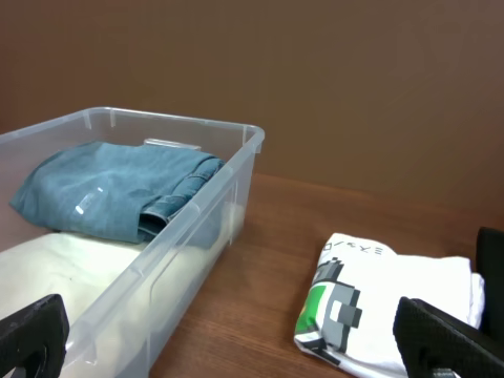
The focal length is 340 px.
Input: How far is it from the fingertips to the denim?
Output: 0.322 m.
